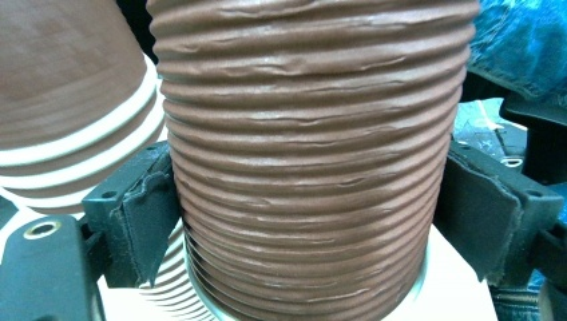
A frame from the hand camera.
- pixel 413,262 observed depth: 8 cm
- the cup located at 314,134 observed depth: 5 cm
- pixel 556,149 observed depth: 47 cm
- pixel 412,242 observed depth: 7 cm
